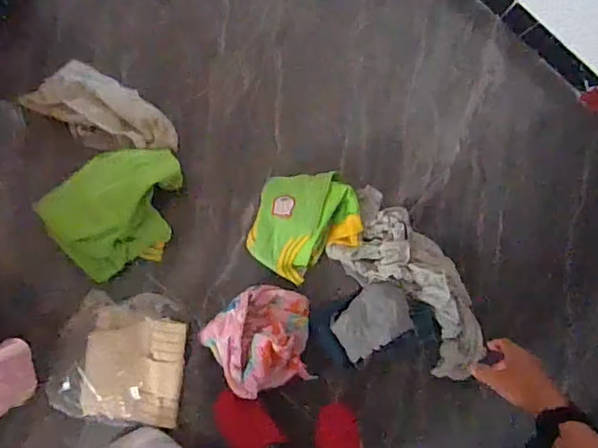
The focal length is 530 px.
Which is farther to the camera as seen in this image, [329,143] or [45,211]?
[329,143]

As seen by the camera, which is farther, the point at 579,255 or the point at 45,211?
the point at 579,255

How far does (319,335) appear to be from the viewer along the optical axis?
1.269m

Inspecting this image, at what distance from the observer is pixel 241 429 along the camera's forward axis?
122.2 centimetres

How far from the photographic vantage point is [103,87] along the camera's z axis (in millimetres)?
1268

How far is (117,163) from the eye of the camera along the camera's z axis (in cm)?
122.3

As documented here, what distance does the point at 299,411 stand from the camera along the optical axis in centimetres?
124.3

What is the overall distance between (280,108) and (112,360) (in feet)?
2.350

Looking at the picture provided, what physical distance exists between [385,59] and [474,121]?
301 mm

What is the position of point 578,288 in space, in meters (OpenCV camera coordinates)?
(0.752, 0.174, 1.376)

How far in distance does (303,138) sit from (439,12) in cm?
50.6

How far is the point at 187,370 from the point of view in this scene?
122.8 centimetres

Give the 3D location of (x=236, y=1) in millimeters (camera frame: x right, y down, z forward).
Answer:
(-161, -581, 1394)

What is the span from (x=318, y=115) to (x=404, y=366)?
0.660 metres

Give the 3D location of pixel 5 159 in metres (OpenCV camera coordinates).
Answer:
(-0.712, -0.158, 1.328)

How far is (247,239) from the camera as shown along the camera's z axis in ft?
4.241

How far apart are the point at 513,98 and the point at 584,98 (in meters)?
0.206

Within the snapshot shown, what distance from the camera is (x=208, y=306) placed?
129.2 cm

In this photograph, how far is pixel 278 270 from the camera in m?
1.242

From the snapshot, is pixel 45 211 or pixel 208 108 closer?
pixel 45 211

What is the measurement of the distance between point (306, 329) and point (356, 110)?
0.561m
